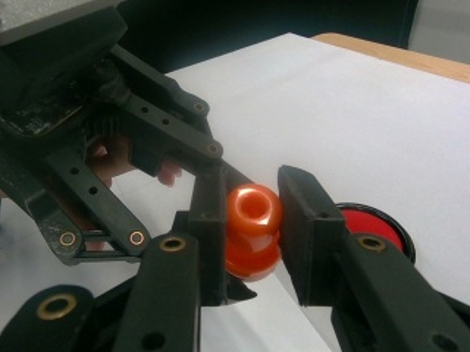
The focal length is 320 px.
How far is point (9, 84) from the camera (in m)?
0.091
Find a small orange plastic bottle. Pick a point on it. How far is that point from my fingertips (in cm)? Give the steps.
Where the fingertips would meet: at (249, 194), depth ≈ 11.2 cm
Small orange plastic bottle: at (253, 203), depth ≈ 9.6 cm
Forward = object depth - fingertip depth = 9.6 - 11.2 = -1.6 cm
Right of the fingertips ≈ 0.0 cm
Down from the fingertips ≈ 0.2 cm
Straight-line distance = sqrt(forward^2 + right^2 + down^2) = sqrt((-1.6)^2 + 0.0^2 + 0.2^2) = 1.6 cm
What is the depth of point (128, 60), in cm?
14.2
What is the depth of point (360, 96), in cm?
37.2
